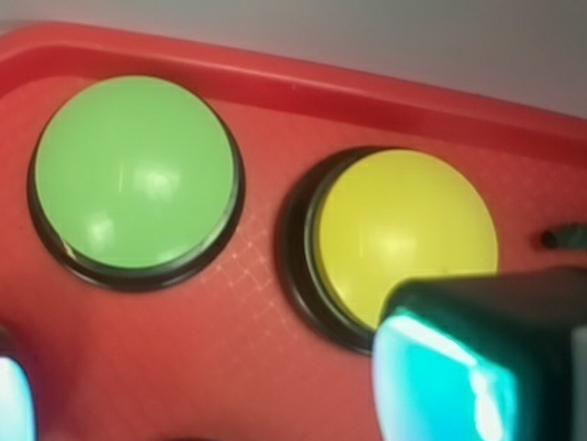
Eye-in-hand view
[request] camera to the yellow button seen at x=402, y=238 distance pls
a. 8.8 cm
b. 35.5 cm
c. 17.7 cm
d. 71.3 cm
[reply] c
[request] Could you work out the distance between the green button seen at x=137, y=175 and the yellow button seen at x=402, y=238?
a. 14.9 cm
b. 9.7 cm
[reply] b
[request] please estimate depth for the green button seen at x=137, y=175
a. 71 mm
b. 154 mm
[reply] b
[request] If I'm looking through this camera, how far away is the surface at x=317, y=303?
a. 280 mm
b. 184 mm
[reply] b
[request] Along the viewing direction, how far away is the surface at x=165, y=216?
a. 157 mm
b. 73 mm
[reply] a
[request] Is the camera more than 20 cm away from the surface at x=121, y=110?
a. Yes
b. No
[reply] b
